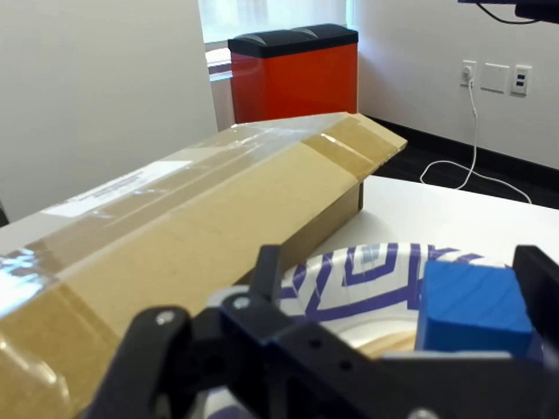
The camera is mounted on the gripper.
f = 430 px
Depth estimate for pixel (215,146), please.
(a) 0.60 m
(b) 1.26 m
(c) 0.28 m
(c)

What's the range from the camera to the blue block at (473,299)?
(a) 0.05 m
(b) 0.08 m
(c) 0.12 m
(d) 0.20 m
(c)

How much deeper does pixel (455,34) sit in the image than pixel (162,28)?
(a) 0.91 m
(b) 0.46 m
(b)

